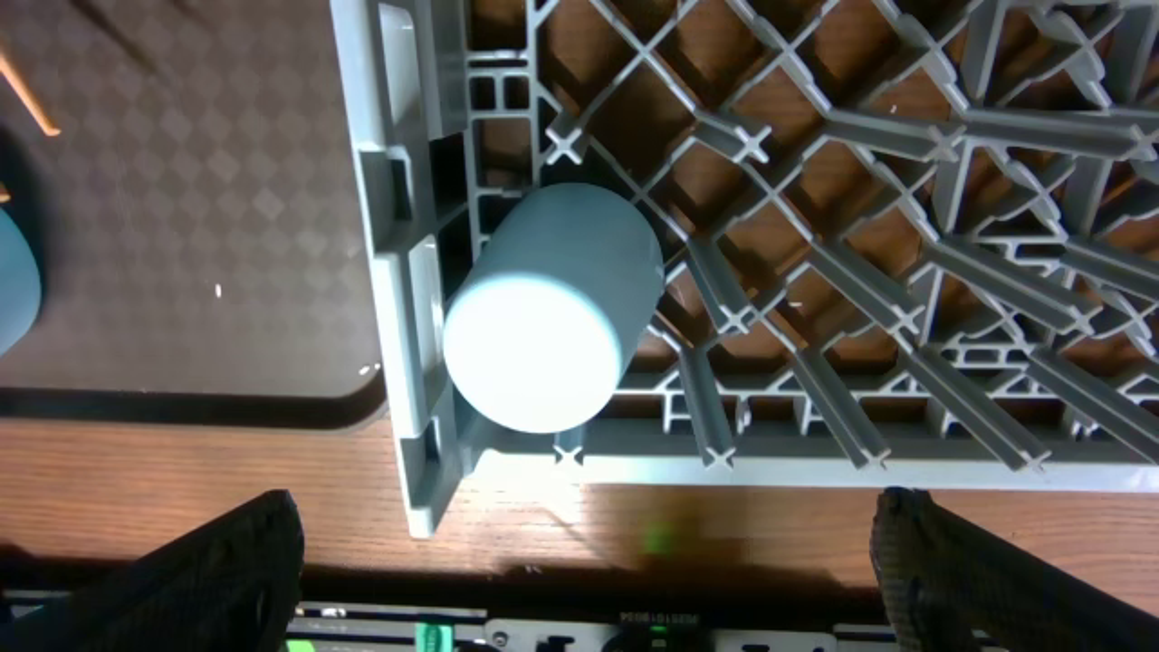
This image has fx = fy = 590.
### Judging by the image, how wide do you think the small light-blue cup is?
57 millimeters

### How far from the camera would you say the small light-blue cup is?
172 millimeters

